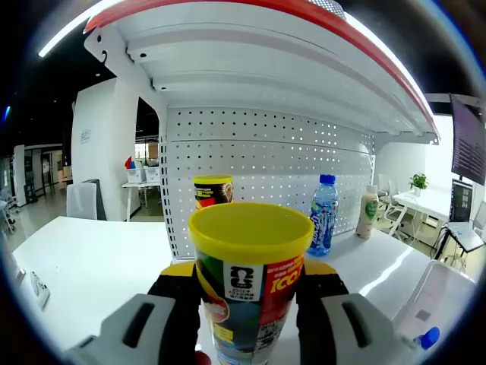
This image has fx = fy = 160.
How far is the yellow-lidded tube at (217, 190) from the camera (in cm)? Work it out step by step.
True size: about 6.0 cm
Edge pixels: (195, 193), (232, 188)
Size in the image = sqrt((232 - 195)^2 + (193 - 188)^2) = 37 px
Depth = focal length * true size / size in the image = 160 * 6.0 / 37 = 25.9 cm
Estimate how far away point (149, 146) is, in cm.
444.1
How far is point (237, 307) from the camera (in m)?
0.062
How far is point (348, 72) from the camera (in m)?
0.134
